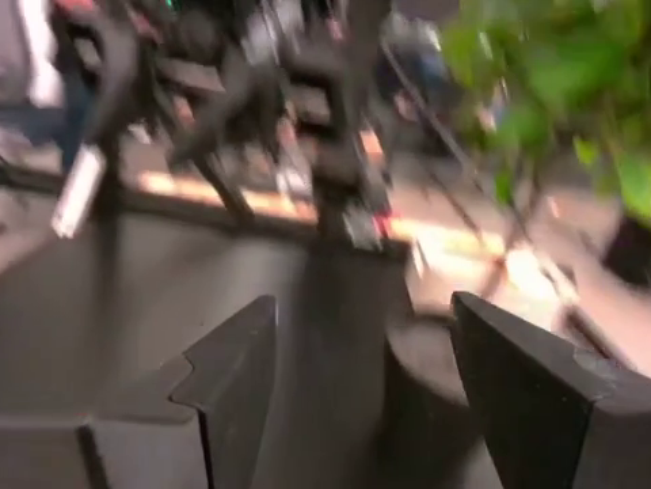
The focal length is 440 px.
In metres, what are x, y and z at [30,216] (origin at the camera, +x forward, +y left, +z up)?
(2.417, 1.612, 0.152)

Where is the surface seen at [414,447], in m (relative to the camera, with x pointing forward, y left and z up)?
(0.339, -0.068, -0.156)

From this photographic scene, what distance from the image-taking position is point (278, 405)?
1.274 ft

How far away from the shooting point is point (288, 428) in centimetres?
36.8

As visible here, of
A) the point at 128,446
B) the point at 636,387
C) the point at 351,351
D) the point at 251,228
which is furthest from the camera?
the point at 251,228

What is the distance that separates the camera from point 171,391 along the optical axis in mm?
62

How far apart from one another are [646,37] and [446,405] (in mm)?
235

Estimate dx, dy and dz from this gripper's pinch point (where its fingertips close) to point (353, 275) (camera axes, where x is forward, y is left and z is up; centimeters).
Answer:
(54.4, -2.9, -2.7)

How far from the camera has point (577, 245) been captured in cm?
382.2

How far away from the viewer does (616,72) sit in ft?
0.67

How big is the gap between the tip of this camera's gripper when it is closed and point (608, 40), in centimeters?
18.7

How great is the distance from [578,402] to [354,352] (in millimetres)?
430

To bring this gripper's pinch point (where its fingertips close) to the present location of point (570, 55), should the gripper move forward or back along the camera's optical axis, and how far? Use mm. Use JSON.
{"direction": "forward", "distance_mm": 102}

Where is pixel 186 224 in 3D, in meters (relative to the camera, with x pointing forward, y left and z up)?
(0.702, 0.220, 0.031)

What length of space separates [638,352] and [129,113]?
2.85m

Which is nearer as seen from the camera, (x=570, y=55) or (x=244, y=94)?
(x=570, y=55)

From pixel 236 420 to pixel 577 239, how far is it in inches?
179.36

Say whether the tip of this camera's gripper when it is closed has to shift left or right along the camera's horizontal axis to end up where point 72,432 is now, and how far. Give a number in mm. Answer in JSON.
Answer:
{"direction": "left", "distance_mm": 32}

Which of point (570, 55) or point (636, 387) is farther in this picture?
point (570, 55)

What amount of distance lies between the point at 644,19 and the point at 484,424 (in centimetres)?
20.0

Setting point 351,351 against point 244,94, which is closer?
point 244,94

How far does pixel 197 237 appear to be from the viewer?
2.192 feet

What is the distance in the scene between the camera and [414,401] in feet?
1.04

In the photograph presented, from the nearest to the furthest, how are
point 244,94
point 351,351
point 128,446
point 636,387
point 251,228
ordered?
point 128,446 → point 636,387 → point 244,94 → point 351,351 → point 251,228

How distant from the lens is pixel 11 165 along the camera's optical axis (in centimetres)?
69.4

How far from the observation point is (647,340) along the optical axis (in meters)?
2.51

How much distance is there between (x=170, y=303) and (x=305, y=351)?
163 millimetres
